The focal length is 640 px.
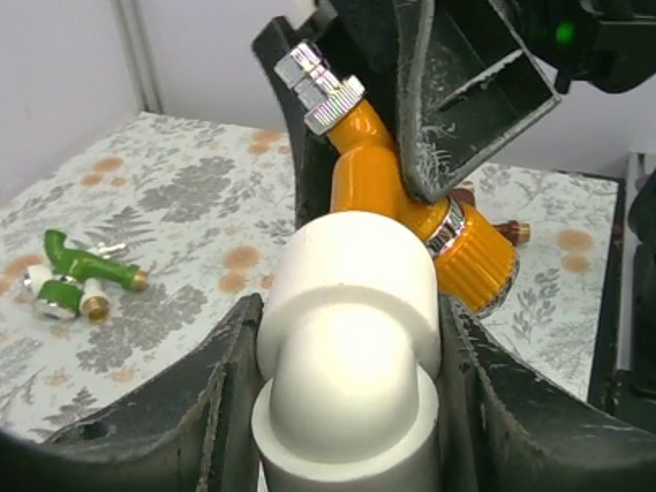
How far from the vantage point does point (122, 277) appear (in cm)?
63.9

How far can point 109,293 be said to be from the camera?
2.143 feet

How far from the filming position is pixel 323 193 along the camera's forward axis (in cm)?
24.3

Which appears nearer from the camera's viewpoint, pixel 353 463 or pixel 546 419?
pixel 546 419

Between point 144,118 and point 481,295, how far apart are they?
0.873 meters

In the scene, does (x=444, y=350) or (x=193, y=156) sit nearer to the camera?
(x=444, y=350)

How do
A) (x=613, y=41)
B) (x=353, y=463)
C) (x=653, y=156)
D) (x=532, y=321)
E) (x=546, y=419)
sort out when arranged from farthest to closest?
1. (x=653, y=156)
2. (x=532, y=321)
3. (x=613, y=41)
4. (x=353, y=463)
5. (x=546, y=419)

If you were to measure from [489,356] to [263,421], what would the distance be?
0.130 ft

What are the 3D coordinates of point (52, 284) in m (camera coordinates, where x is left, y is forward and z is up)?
(0.257, 0.608, -0.035)

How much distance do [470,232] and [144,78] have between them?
909mm

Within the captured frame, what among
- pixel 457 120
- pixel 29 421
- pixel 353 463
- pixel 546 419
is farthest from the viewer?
pixel 29 421

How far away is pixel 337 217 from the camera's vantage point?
13.5cm

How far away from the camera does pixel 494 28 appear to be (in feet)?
0.738

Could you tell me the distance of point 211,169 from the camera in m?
0.840

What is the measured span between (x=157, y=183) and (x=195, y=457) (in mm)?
785

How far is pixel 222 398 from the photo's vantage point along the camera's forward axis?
92 millimetres

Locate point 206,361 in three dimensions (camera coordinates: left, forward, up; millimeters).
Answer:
(20, 105, -19)

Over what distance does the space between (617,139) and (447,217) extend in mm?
701

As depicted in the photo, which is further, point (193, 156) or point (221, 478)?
point (193, 156)

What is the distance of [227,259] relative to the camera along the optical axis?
68.5 centimetres

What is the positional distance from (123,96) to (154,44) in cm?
9.3

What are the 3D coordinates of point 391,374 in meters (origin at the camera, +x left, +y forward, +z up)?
(-0.011, 0.106, -0.021)

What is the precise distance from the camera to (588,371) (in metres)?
0.522
